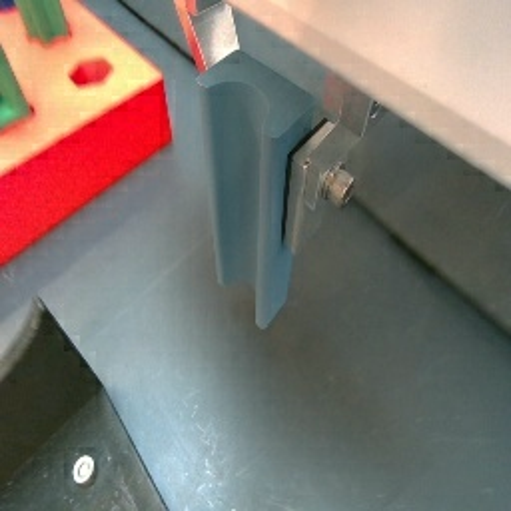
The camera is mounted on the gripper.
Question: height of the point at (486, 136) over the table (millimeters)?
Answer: Approx. 151 millimeters.

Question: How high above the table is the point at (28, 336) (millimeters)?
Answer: Approx. 69 millimeters.

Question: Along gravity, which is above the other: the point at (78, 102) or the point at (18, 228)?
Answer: The point at (78, 102).

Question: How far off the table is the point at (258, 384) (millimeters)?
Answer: Approx. 0 millimeters.

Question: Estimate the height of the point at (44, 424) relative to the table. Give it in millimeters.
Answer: Approx. 20 millimeters.

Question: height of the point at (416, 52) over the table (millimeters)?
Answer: Approx. 156 millimeters.

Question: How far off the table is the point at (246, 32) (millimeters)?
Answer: Approx. 41 millimeters.

